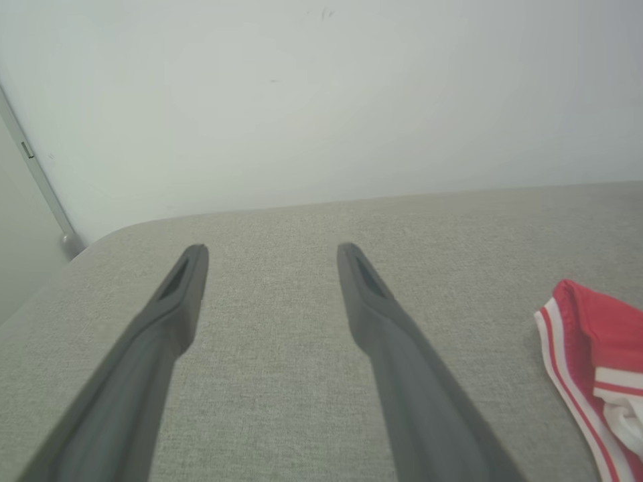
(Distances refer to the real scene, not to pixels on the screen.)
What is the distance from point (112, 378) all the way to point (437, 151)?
2.227 ft

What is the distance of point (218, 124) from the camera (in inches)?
24.81

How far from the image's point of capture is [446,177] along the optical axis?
2.228 feet

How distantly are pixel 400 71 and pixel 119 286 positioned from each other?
0.557 metres

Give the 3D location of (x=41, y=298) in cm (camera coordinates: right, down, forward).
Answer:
(-34.0, 7.2, 35.9)

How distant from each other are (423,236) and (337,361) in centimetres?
19.0

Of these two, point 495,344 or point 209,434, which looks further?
point 495,344

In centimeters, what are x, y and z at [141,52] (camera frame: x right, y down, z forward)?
(-33.4, -35.3, 56.0)

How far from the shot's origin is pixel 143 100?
1.989 feet

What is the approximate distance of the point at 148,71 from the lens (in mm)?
578

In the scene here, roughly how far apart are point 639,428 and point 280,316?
0.744 feet

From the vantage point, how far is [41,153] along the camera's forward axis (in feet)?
2.187

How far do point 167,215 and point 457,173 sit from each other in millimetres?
643

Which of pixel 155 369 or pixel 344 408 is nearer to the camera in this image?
pixel 155 369

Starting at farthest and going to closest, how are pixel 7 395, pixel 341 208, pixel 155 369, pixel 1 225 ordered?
pixel 1 225, pixel 341 208, pixel 7 395, pixel 155 369

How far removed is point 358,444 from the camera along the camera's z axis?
0.651ft

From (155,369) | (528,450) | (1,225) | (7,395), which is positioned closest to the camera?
(155,369)

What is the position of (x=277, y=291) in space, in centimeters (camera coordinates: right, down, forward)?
(-4.2, 4.8, 31.2)

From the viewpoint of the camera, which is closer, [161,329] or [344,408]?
[161,329]

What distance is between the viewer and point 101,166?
68.2 centimetres

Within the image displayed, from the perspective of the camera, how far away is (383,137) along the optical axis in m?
0.639

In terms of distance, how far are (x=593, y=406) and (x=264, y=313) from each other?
0.228 m

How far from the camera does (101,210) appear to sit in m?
0.743
